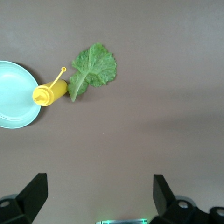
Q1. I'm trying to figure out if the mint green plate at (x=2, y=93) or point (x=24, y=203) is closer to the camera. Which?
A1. Looks like point (x=24, y=203).

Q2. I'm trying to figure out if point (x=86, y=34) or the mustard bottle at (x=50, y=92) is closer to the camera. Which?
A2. Looks like the mustard bottle at (x=50, y=92).

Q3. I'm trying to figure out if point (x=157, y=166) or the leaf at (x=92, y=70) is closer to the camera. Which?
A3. Looks like the leaf at (x=92, y=70).

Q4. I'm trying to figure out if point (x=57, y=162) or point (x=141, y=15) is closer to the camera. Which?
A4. Looks like point (x=141, y=15).

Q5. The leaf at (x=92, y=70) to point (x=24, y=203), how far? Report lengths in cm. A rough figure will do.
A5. Looks like 43 cm.

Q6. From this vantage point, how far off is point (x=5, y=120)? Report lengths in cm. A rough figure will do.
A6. It's 55 cm away.

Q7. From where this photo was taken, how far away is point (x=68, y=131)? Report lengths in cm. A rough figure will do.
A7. Around 58 cm.

